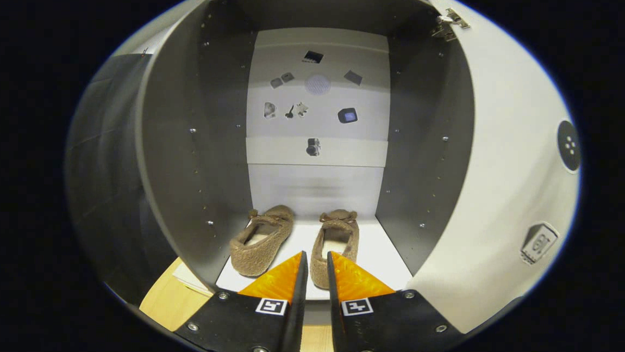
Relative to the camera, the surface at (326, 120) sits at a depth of 40.2 centimetres.
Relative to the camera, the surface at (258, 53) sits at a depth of 34.4 centimetres.
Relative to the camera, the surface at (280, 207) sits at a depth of 41.6 centimetres.
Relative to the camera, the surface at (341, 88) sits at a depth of 38.2 centimetres.
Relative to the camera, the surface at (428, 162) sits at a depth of 24.0 centimetres.
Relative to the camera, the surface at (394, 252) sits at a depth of 31.4 centimetres.
